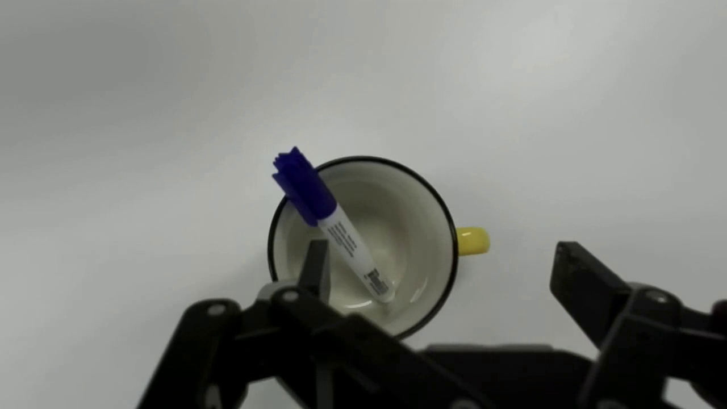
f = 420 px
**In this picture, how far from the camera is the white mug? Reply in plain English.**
The camera is 25.6 centimeters from the white mug.

